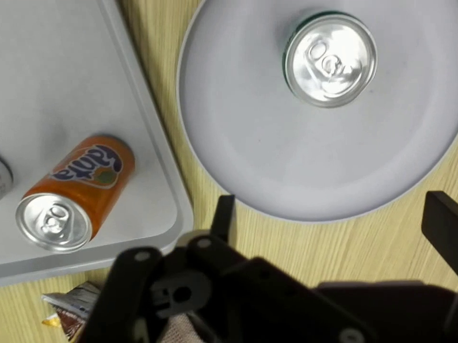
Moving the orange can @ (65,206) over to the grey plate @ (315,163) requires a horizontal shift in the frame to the right.
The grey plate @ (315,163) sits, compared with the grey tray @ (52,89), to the right in the photo.
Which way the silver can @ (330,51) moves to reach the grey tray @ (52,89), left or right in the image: left.
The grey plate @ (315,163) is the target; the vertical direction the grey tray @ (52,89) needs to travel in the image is down.
